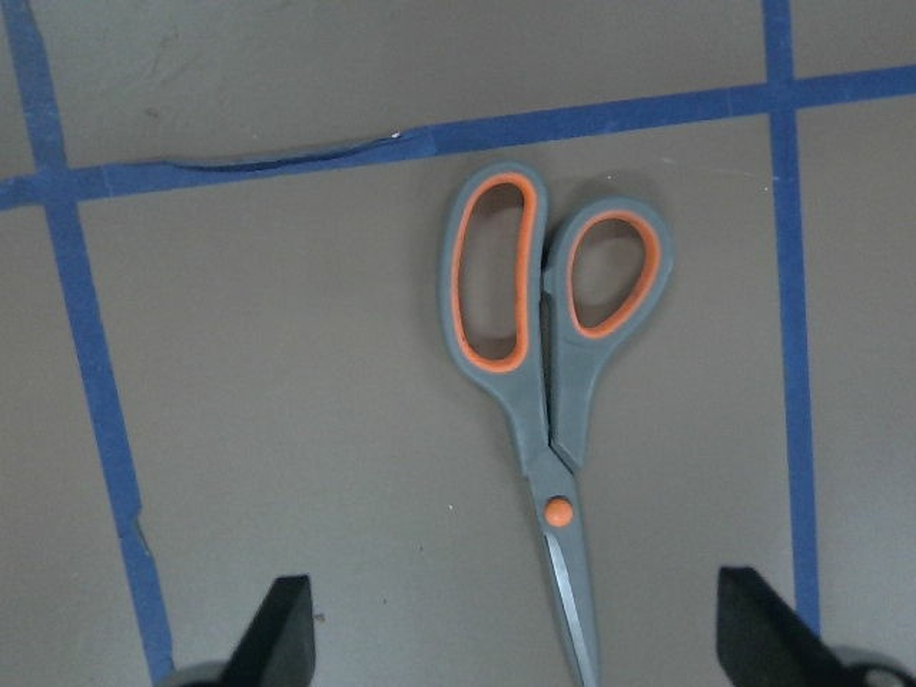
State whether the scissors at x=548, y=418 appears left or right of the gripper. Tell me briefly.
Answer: Right, judging by the image.
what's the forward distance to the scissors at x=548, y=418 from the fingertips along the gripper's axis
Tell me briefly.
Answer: Around 0.073 m forward.
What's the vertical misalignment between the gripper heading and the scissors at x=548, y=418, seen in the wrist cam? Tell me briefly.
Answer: Roughly 0.025 m up.
